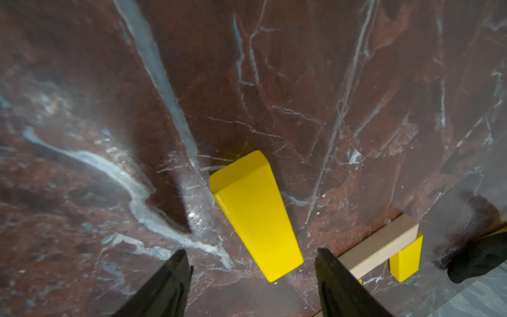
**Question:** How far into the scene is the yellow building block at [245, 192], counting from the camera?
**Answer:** 0.08 metres

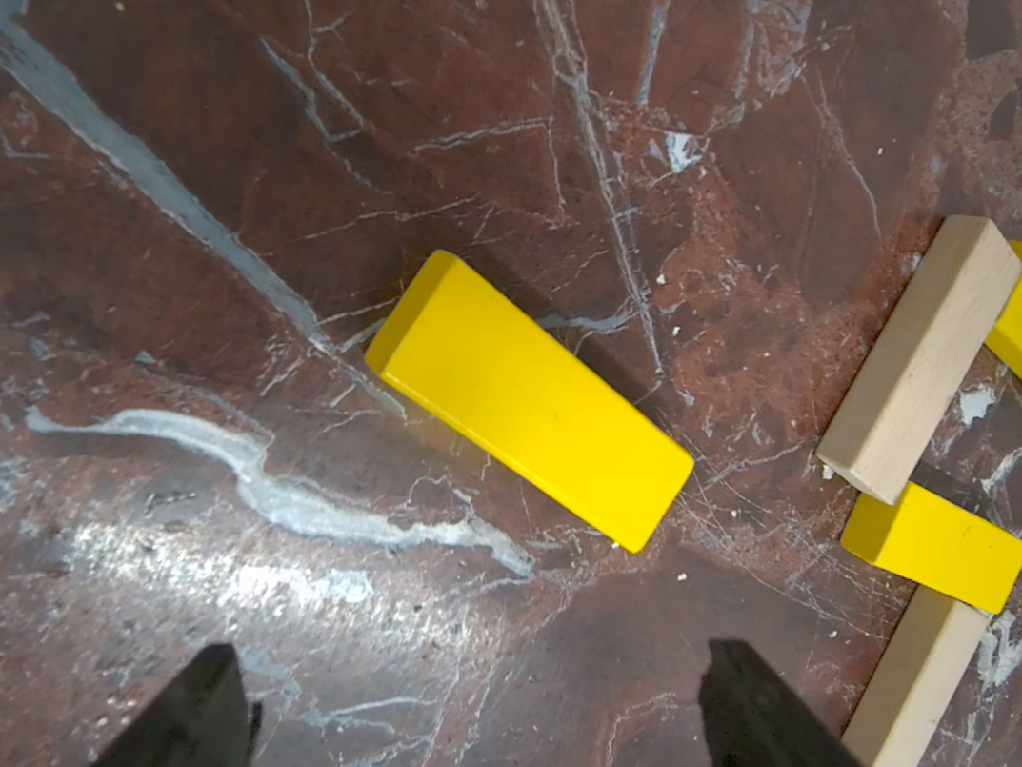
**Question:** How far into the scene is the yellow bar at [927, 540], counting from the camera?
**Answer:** 0.23 metres

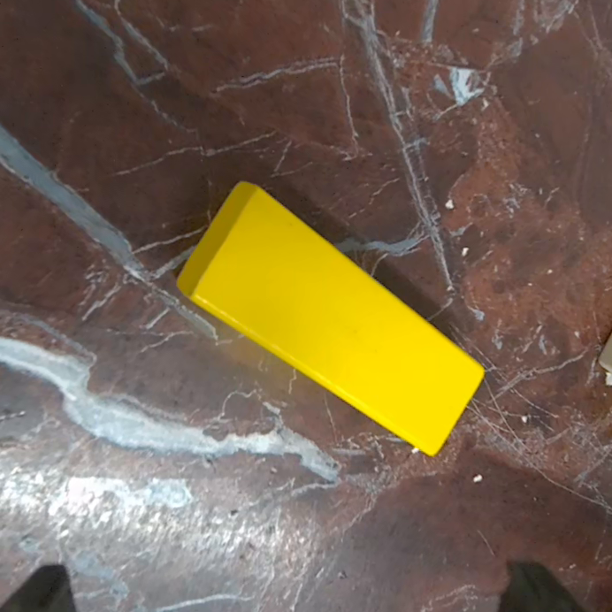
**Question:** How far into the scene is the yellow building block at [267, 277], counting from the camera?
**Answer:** 0.14 metres

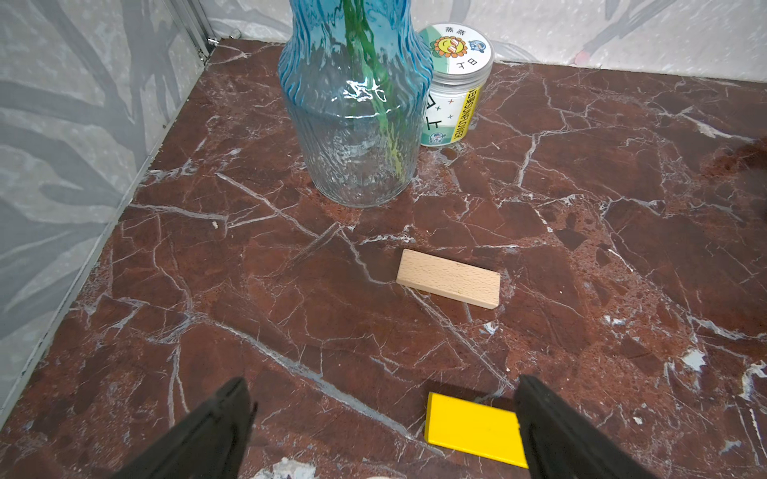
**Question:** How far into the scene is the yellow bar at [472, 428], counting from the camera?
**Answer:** 0.19 metres

